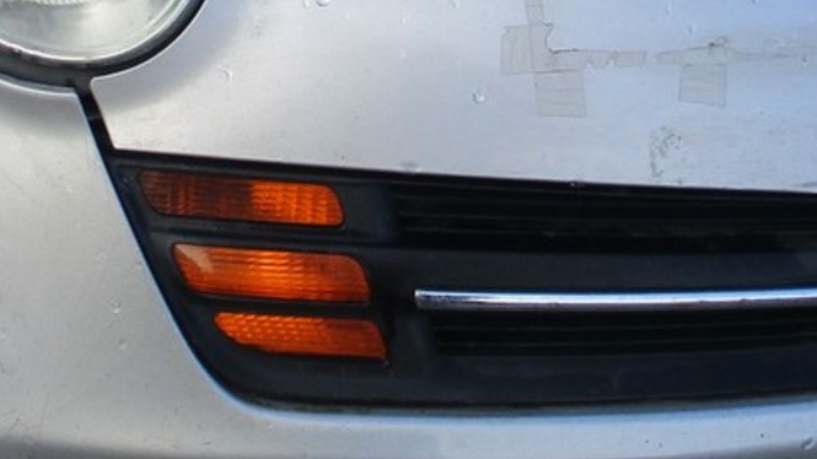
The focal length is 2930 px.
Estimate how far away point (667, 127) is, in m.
1.659
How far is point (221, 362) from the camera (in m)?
1.654
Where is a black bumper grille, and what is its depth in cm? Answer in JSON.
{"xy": [601, 291], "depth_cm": 167.4}
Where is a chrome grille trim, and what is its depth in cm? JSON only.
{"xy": [684, 300], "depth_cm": 167.9}
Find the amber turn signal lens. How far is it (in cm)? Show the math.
Pixel: (238, 199)
Edge pixels: (136, 187), (339, 208)
Span in pixels = sqrt((339 - 136)^2 + (208 - 187)^2) = 204 px
Physical span: about 11.5 cm
Distance = focal length * physical span / span in pixels = 2930 * 11.5 / 204 = 165.2 cm
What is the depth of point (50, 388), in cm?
163.9
